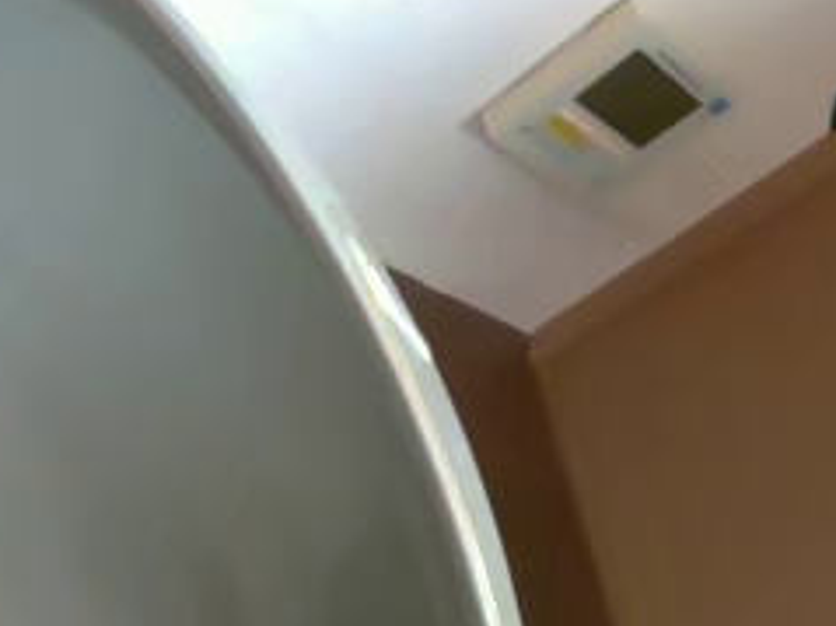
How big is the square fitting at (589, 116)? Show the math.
Physical span ≈ 12.1 cm
Edges: (525, 165), (676, 51)
Span in the image = √((676 − 525)² + (165 − 51)²) = 189 px
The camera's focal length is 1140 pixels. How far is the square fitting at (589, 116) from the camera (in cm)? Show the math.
Depth = focal length × physical span ÷ span in the image = 1140 × 12.1 ÷ 189 = 73.0 cm
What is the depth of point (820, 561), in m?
0.762
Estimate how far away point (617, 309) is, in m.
0.918
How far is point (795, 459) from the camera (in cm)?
79.3
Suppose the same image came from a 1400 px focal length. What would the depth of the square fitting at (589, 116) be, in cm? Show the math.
Depth = focal length × physical span ÷ span in the image = 1400 × 12.1 ÷ 189 = 89.6 cm
